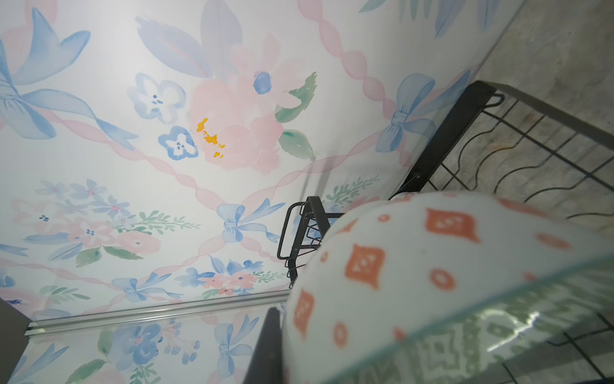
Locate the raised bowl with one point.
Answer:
(382, 269)

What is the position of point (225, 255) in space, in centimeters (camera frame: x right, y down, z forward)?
(-23.0, 16.7, 61.3)

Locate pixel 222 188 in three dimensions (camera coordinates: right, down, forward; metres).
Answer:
(-0.175, -0.006, 0.446)

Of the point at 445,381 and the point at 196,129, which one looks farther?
the point at 196,129

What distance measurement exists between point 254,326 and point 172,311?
10.84 inches

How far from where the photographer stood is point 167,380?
0.618 metres

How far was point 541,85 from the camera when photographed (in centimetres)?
31.0

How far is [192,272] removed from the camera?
63.1 cm

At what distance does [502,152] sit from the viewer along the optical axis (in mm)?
329

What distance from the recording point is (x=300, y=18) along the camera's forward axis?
0.284m

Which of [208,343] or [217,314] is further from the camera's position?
[217,314]

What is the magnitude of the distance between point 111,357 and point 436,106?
3.343ft

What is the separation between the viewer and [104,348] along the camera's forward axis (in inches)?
24.40

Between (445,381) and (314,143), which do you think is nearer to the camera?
(445,381)

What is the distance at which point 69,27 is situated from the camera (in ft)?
0.752

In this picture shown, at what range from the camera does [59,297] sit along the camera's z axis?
1.827ft

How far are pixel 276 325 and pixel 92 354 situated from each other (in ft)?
2.967

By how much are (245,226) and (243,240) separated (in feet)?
0.183
